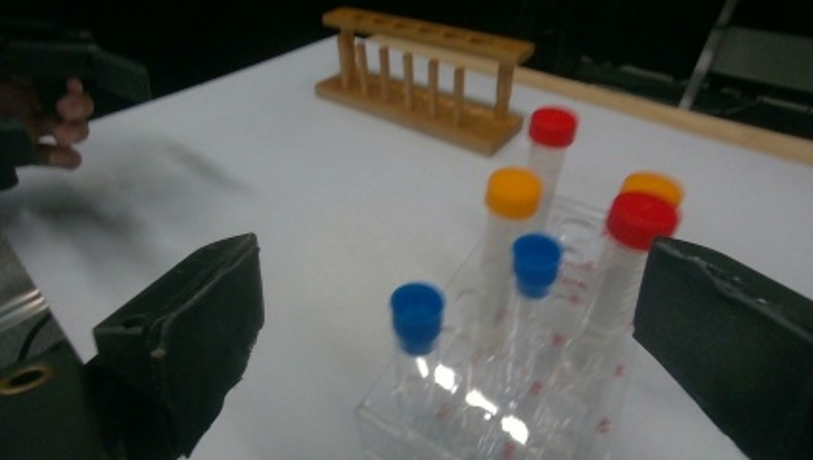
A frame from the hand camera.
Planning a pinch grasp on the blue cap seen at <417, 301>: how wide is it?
Maybe 1.4 cm.

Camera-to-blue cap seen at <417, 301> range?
It's 12.8 cm away.

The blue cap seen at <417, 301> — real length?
It's about 2.2 cm long.

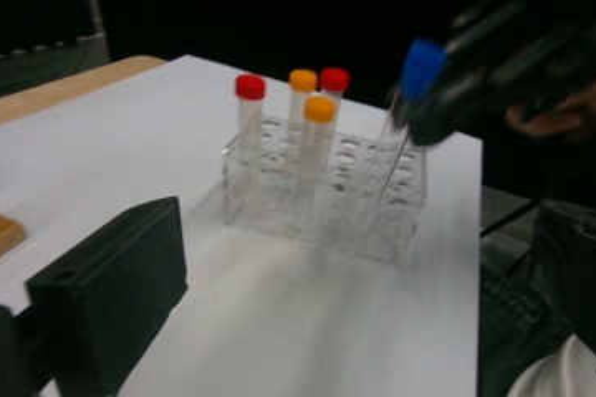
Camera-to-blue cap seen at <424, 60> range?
It's 15.9 cm away.

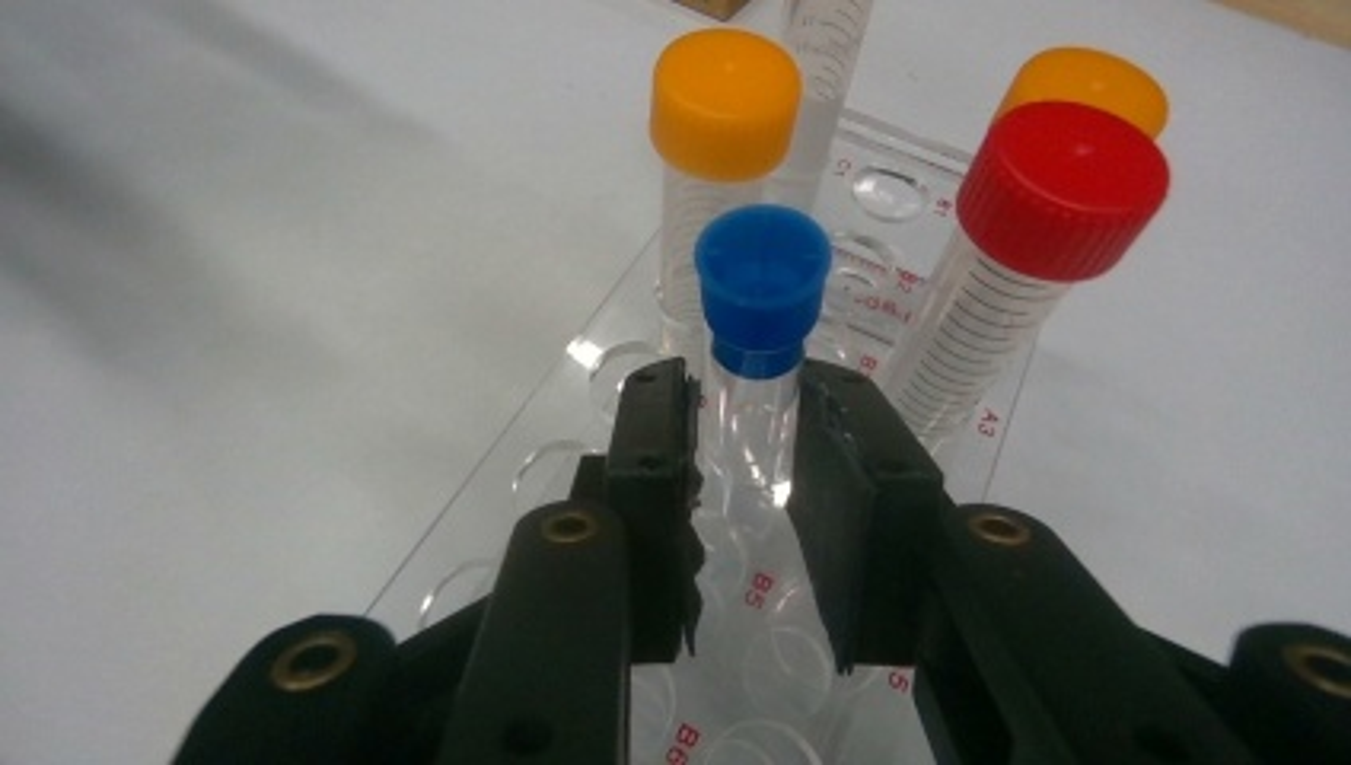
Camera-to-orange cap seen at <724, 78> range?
It's 9.5 cm away.

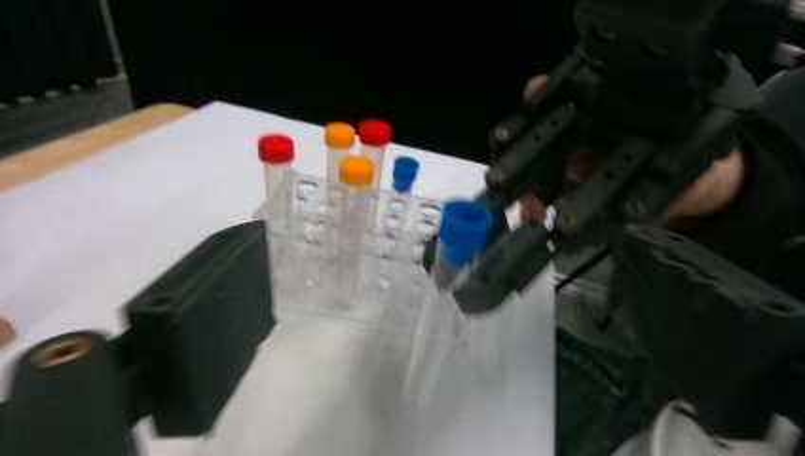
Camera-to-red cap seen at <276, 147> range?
It's 24.0 cm away.

